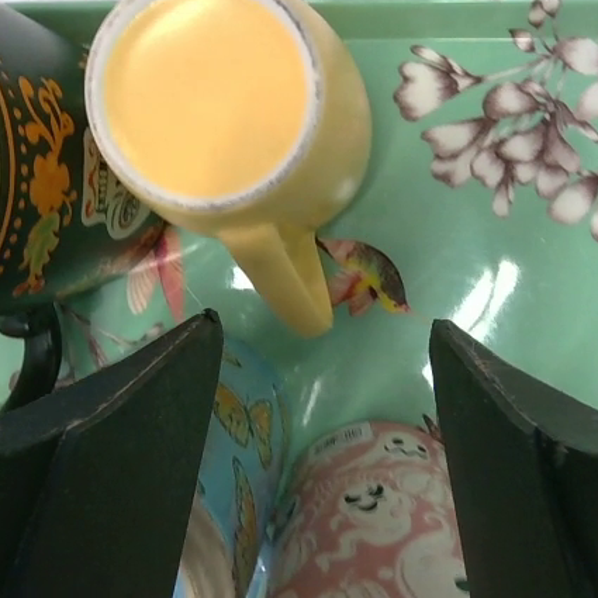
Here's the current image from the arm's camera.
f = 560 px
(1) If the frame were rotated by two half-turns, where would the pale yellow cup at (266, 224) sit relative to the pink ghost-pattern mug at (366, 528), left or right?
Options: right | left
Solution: left
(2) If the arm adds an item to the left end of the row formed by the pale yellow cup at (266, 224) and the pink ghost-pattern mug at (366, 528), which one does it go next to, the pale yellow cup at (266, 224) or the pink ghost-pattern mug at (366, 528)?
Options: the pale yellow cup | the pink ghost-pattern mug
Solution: the pale yellow cup
